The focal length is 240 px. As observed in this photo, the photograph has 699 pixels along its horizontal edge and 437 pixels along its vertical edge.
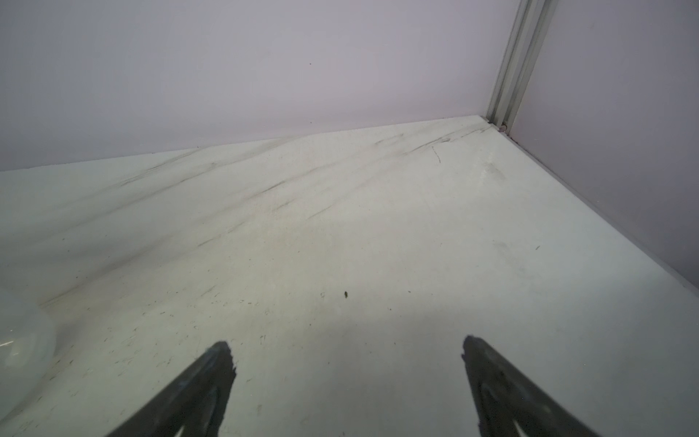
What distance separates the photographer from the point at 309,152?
0.333 meters

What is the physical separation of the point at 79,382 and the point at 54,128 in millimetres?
386

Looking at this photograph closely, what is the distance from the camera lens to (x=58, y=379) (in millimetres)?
155

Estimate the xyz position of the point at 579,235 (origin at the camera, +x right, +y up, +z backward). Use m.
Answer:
(0.204, -0.018, -0.212)

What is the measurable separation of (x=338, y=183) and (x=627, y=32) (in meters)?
0.319

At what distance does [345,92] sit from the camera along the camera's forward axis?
1.225 ft

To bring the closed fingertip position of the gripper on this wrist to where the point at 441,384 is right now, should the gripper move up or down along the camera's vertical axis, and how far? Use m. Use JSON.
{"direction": "down", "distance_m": 0.042}

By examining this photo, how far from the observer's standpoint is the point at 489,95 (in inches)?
15.92

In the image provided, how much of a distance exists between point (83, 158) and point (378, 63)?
474 mm

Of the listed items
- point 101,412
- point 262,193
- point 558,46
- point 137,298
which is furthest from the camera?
point 558,46

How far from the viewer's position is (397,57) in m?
0.353

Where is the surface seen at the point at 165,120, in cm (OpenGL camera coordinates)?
(-26.7, 12.9, -36.4)

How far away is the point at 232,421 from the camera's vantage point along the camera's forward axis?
0.446 ft

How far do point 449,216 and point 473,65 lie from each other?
0.269 metres

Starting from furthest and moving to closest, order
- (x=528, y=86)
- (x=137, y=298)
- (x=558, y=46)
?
(x=528, y=86)
(x=558, y=46)
(x=137, y=298)

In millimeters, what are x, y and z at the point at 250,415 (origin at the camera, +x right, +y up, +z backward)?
(-53, -106, -137)

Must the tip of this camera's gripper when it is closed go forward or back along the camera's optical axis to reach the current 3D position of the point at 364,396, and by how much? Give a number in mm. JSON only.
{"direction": "forward", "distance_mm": 46}

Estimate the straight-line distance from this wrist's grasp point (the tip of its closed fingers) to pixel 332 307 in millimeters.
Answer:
86

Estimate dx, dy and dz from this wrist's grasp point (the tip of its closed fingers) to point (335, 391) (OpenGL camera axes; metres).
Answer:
(-0.006, -0.046, -0.048)

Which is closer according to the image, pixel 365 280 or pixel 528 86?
pixel 365 280

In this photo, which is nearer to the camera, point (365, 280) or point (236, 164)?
point (365, 280)

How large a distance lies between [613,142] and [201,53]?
49.8cm

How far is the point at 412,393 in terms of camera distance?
140 mm

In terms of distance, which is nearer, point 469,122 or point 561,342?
point 561,342

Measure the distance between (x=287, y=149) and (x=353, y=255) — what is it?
0.198 metres

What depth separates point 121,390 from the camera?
0.489 ft

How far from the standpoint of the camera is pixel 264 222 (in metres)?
0.244
